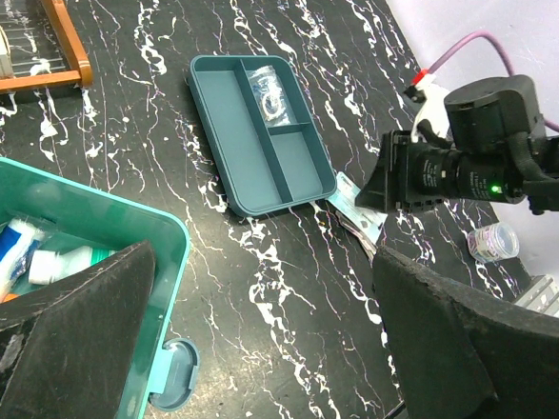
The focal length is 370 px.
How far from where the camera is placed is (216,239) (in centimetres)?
42.6

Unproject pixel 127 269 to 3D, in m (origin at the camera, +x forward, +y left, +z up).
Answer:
(0.121, 0.050, -0.020)

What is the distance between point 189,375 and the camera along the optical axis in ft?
0.894

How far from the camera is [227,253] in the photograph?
1.404 ft

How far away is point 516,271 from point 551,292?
4.01 inches

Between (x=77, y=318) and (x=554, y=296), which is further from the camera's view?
(x=554, y=296)

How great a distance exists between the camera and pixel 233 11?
550 millimetres

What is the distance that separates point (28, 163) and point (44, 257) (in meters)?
0.110

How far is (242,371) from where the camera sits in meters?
0.395

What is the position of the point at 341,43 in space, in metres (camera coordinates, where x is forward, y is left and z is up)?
(0.652, -0.108, 0.291)

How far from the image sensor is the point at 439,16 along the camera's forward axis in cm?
74.8

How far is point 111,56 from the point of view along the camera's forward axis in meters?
0.431

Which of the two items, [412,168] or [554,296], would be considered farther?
[554,296]

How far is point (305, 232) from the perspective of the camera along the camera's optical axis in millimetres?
490

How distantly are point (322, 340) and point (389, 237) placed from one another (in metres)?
0.194

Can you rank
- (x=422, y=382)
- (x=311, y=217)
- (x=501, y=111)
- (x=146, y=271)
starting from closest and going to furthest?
(x=422, y=382), (x=146, y=271), (x=501, y=111), (x=311, y=217)

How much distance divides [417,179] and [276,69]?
10.22 inches

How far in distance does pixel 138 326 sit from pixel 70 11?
1.459 ft

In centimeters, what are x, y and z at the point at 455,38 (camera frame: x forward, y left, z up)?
(73.6, -34.6, 33.6)

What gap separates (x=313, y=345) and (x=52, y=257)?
296 mm

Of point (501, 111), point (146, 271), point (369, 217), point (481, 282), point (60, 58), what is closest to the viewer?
point (146, 271)

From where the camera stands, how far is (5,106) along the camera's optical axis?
0.358 m

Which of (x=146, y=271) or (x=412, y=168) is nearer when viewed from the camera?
(x=146, y=271)
